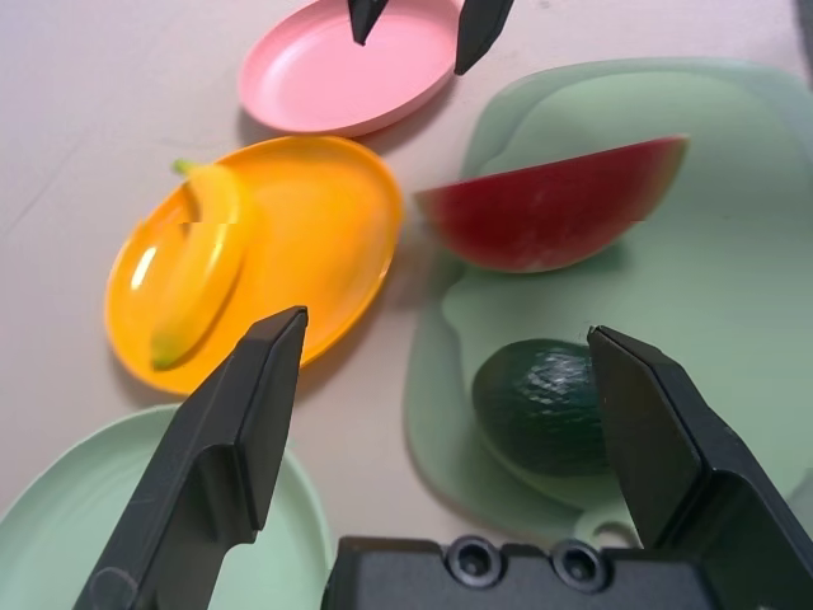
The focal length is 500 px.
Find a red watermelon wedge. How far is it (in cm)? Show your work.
Location: (535, 219)
Endpoints: (442, 239), (666, 191)
Apparent size = √((666 - 442)² + (239 - 191)²) = 229 px
Real size ≈ 10.6 cm
Distance = focal length × real size / apparent size = 500 × 10.6 / 229 = 23.1 cm
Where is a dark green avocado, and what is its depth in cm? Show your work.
Location: (535, 397)
Endpoints: (526, 341), (546, 474)
Apparent size = √((546 - 526)² + (474 - 341)²) = 134 px
Real size ≈ 5.1 cm
Distance = focal length × real size / apparent size = 500 × 5.1 / 134 = 19.0 cm
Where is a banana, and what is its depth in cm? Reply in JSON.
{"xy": [201, 280], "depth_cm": 31.7}
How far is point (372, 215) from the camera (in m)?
0.33
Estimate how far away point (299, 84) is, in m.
0.45
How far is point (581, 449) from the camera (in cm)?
17.9
